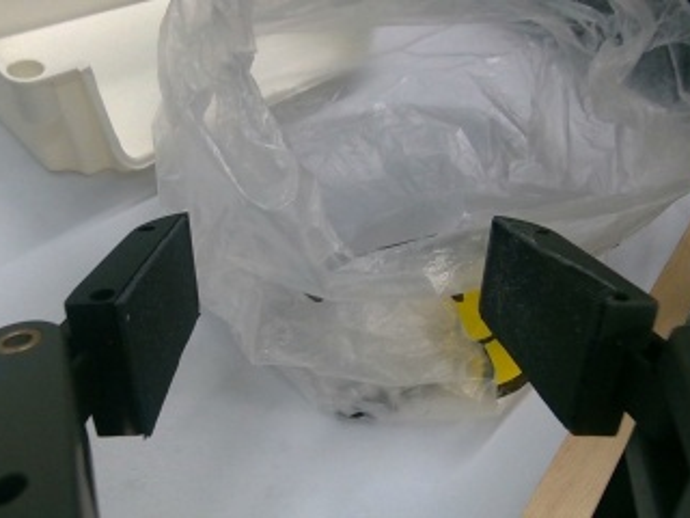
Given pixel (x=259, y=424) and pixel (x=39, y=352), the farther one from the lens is pixel (x=259, y=424).
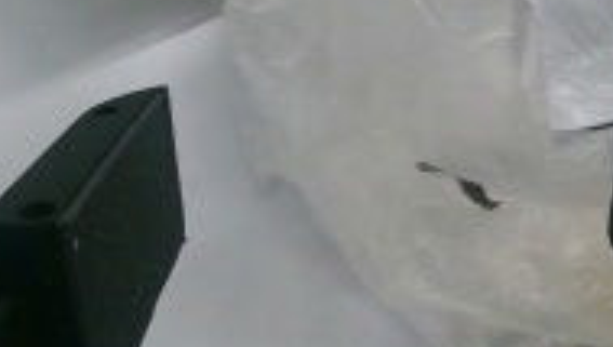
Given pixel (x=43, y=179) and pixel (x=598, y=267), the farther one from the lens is pixel (x=598, y=267).
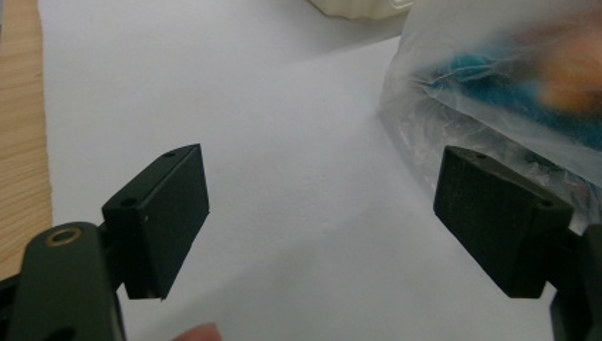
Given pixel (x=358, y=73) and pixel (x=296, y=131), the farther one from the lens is pixel (x=358, y=73).
